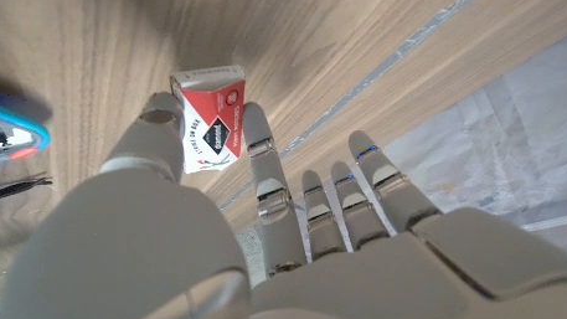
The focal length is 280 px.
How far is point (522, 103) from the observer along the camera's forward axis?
394 mm

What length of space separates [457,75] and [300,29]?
27.0 centimetres

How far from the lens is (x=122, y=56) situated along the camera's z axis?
0.166 m

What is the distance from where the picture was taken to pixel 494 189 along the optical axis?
41.2 centimetres

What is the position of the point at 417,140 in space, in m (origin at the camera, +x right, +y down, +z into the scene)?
(0.247, -0.030, 0.508)

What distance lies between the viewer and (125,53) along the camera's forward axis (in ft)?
0.542

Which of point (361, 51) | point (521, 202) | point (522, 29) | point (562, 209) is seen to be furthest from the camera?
point (521, 202)

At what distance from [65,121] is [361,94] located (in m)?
0.269

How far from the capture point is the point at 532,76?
388mm

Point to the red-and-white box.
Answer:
(210,122)

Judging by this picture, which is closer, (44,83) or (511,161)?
(44,83)

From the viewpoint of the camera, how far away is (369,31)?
8.75 inches

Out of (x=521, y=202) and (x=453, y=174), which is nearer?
(x=521, y=202)

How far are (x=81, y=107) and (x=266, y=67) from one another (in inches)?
5.06

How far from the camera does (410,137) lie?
52.0 cm

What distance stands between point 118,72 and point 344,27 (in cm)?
15.4

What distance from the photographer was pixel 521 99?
0.395m

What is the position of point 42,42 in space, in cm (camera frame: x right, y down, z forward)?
(-11.8, -5.2, 14.4)
